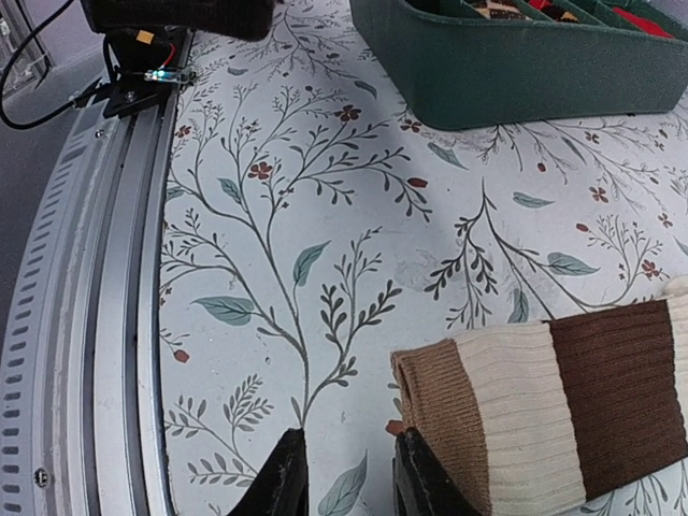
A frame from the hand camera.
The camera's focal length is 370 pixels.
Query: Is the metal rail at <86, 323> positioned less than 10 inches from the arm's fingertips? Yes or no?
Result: Yes.
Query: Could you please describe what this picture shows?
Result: A striped knit fabric in brown, tan and cream lies on a white surface with a botanical print, with a dark green container behind it, a metal rail along the left, and black gripper fingers at the bottom edge.
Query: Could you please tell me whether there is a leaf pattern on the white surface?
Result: Yes, there is.
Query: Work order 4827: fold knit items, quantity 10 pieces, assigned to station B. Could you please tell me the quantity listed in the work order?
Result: 10 pieces
